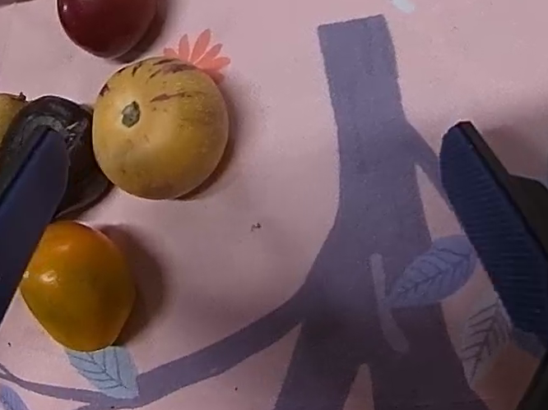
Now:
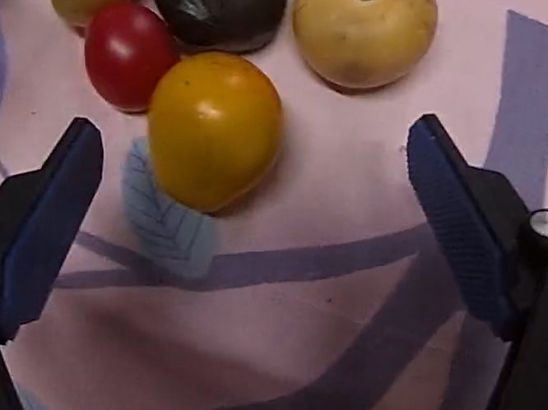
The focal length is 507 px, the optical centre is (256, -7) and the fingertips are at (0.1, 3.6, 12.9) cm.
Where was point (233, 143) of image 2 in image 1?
[67, 300]
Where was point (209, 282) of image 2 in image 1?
[142, 398]
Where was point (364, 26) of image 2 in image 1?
[134, 152]
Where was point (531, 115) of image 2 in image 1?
[378, 129]
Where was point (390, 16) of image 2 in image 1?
[153, 131]
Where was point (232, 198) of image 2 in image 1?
[117, 330]
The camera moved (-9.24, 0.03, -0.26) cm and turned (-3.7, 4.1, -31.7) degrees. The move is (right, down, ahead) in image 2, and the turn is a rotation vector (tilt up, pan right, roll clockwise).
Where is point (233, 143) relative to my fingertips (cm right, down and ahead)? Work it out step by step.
In image 1: (67, 300)
Lens distortion: too large to triangulate
Depth by eye ≈ 12.0 cm
Right of the camera ≈ -0.6 cm
Down from the camera ≈ 3.7 cm
Offset = (right, down, depth) - fingertips = (-0.6, 3.7, 12.0) - (0.1, 3.6, 12.9) = (-0.7, 0.1, -0.9) cm
Between the fingers? yes
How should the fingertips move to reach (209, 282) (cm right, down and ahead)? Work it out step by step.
In image 1: (142, 398)
Lens distortion: too large to triangulate
Depth by eye ≈ 12.5 cm
Right of the camera ≈ -1.3 cm
Down from the camera ≈ 8.1 cm
Offset = (right, down, depth) - fingertips = (-1.3, 8.1, 12.5) - (0.1, 3.6, 12.9) = (-1.4, 4.5, -0.4) cm
Between the fingers? no
